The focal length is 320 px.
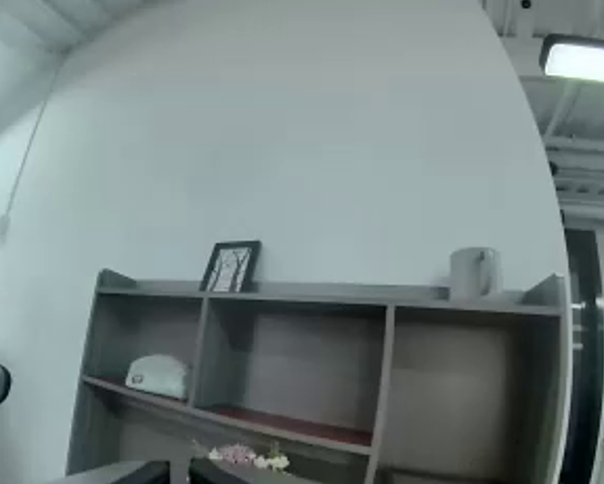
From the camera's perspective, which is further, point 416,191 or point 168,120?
point 168,120

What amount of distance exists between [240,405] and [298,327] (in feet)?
0.663

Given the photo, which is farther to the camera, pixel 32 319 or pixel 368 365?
pixel 32 319

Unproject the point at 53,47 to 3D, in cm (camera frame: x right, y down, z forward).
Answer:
(-151.1, -143.8, 159.6)

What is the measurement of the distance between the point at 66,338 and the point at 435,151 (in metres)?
1.124

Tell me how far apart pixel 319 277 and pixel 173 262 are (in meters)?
0.376

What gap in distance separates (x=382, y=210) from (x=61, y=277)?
100.2 centimetres

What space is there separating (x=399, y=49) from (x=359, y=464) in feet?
3.154

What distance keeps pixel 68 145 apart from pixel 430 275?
1.448m

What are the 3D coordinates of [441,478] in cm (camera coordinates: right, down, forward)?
(26.5, 37.4, 46.0)

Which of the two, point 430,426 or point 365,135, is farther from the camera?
point 365,135

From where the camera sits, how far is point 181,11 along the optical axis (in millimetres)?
1268

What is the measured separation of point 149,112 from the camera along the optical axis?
1034mm

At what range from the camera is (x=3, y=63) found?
1545mm

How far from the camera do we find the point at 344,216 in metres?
0.701

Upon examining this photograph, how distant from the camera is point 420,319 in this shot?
1.831 ft

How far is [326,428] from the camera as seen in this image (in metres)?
0.510

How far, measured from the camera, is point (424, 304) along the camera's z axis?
47.1 centimetres

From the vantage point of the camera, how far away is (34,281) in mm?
905

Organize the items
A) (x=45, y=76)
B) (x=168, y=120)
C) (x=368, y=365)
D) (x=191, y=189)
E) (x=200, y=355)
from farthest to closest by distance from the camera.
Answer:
(x=45, y=76) > (x=168, y=120) > (x=191, y=189) > (x=368, y=365) > (x=200, y=355)

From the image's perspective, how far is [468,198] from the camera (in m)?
0.657

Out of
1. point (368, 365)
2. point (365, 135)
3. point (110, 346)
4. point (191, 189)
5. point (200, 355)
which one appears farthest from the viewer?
point (191, 189)

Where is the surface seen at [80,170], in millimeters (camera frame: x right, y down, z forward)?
(-833, -321, 1044)
